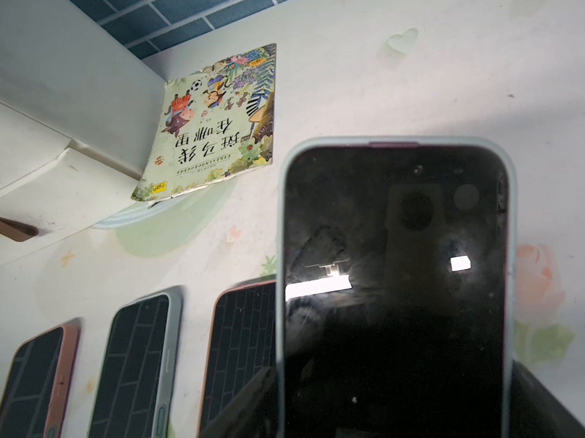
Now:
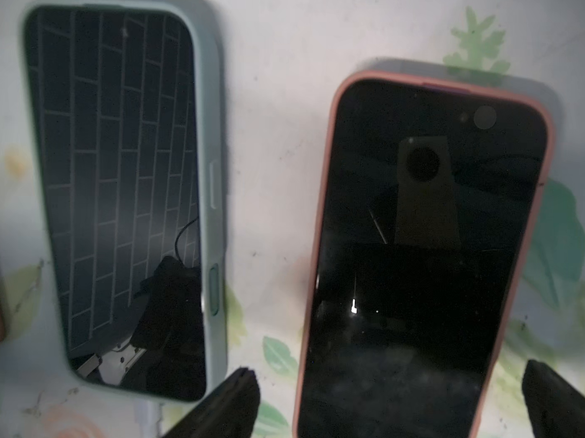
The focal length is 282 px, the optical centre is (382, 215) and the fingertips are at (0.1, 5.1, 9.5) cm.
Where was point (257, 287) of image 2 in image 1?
[184, 415]
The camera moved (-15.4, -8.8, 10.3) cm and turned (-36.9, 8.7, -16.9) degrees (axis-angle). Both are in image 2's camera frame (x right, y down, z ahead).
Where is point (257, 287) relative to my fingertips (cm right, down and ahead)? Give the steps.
Match in image 1: (184, 415)
Lens distortion: small, but non-square pixels can throw off triangulation
Depth by eye ≈ 12.2 cm
Right of the camera ≈ -5.4 cm
Down from the camera ≈ 2.9 cm
From the fingertips = (right, down, depth) - fingertips = (-5.4, 2.9, 12.2) - (0.1, 5.1, 9.5) = (-5.5, -2.2, 2.7) cm
Would closing now pinch that exact spot? no
